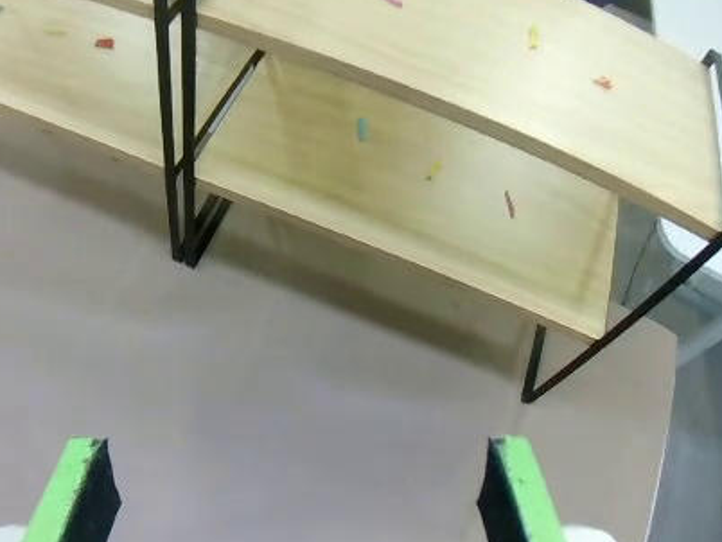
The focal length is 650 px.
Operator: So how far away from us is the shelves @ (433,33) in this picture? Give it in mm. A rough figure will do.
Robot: 429
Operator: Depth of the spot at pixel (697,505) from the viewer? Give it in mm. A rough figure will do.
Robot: 1608
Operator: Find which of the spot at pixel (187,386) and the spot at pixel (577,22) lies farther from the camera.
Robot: spot at pixel (187,386)
